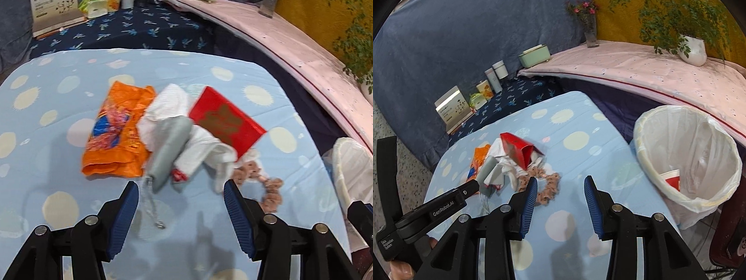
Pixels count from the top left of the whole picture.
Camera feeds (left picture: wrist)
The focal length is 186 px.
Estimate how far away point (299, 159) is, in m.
0.250
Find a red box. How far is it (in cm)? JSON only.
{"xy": [226, 123], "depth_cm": 21.3}
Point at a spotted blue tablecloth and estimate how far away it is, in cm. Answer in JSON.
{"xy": [29, 168], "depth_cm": 18.0}
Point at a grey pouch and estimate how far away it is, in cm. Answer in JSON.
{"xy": [172, 147], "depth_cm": 17.7}
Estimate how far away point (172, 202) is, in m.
0.189
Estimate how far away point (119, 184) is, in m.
0.192
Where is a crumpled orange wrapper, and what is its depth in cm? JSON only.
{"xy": [116, 135], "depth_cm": 21.8}
